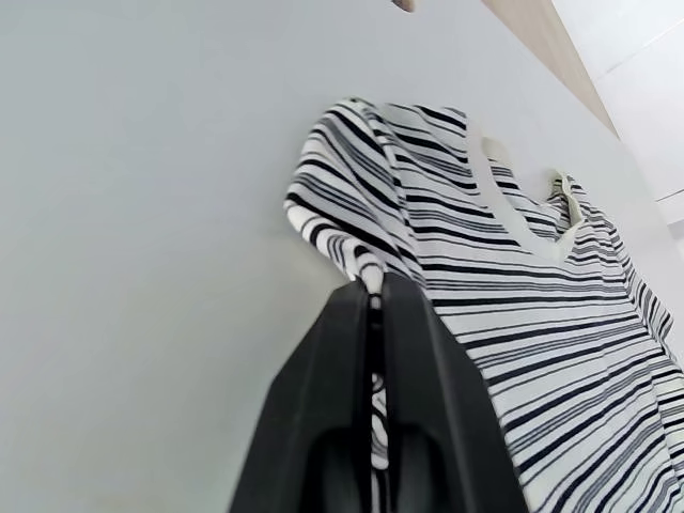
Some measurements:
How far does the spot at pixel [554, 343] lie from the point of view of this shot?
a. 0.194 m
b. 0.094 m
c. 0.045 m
a
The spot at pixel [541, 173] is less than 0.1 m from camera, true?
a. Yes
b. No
b
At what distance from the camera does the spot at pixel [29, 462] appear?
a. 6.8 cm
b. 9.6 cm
a
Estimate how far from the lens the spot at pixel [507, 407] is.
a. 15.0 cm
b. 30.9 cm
a
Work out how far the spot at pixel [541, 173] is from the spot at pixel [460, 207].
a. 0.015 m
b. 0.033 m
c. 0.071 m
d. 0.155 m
d
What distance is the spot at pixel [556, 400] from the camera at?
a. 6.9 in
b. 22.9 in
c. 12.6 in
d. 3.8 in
a
